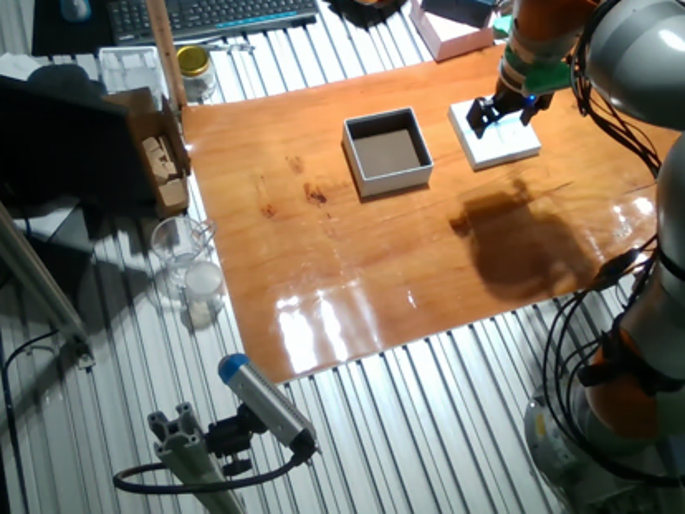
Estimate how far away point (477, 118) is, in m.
1.26
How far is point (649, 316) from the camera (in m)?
0.91
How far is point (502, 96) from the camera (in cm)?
122.6
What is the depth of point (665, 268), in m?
0.86
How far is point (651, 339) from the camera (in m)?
0.91
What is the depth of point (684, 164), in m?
0.73
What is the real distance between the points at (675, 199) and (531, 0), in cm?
38.6
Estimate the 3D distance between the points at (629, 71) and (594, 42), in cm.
6.9
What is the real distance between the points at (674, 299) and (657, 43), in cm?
29.1
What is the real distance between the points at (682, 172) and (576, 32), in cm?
37.1
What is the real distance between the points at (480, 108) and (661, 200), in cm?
50.8
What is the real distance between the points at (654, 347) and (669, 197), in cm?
23.9
